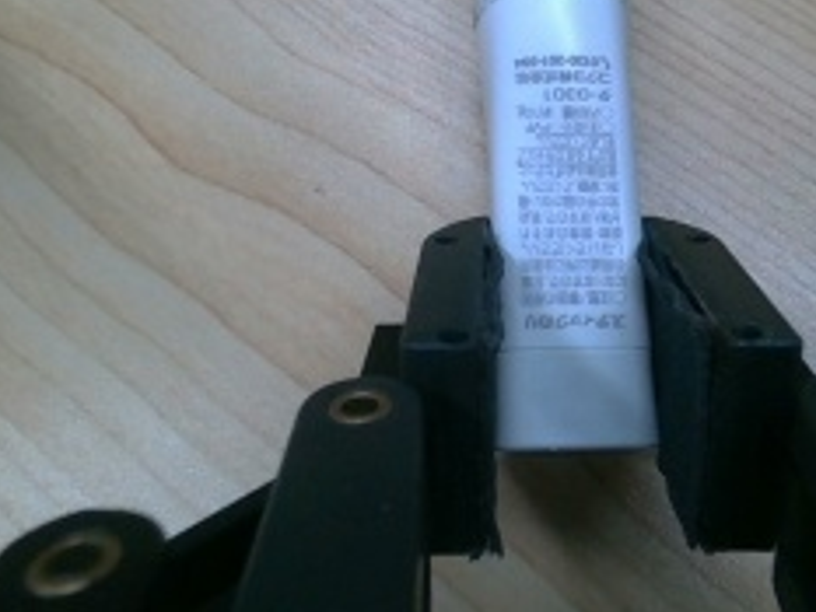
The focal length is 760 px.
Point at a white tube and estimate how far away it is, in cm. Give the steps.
Location: (562, 159)
Opposite edges: (490, 150), (630, 143)
Apparent size = sqrt((630 - 490)**2 + (150 - 143)**2) = 140 px
Physical size ~ 1.6 cm
Depth = focal length * physical size / apparent size = 760 * 1.6 / 140 = 8.7 cm
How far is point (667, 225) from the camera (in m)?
0.088
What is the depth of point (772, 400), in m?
0.068
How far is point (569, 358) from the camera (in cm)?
8.0
